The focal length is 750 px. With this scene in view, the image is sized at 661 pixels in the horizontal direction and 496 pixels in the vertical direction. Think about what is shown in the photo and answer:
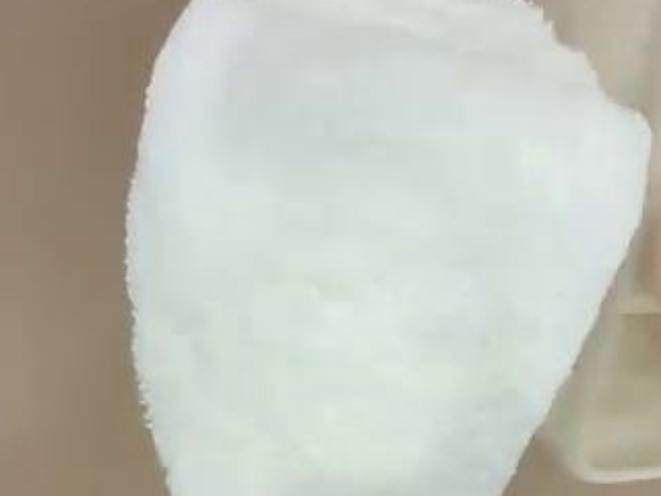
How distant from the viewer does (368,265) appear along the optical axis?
0.266 feet

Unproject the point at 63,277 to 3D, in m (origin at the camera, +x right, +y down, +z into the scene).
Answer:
(-0.138, 0.014, 0.367)

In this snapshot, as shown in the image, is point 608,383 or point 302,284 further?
point 608,383

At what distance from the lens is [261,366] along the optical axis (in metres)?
0.088

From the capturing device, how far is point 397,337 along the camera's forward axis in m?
0.084

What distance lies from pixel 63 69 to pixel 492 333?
296mm

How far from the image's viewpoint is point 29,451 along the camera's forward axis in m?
0.405

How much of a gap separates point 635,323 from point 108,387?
30.9cm

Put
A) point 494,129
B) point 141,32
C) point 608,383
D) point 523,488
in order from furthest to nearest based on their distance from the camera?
point 523,488 > point 608,383 > point 141,32 > point 494,129

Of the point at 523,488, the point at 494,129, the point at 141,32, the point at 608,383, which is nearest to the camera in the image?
the point at 494,129

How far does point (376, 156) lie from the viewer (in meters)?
0.079

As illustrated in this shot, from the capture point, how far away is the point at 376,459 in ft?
0.293

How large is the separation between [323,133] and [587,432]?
0.289 meters

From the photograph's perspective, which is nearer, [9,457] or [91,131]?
[91,131]

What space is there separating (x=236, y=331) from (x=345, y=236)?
1.9cm

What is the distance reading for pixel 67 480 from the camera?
1.367ft

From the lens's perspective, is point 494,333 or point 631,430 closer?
point 494,333

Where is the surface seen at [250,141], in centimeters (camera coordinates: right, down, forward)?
(-0.9, -1.2, 8.4)

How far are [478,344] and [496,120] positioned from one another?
0.085 ft

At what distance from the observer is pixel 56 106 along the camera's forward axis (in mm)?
333

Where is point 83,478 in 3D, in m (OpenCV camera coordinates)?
(-0.150, 0.137, 0.418)

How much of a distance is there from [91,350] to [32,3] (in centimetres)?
18.4

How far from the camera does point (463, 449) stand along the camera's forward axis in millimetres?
91
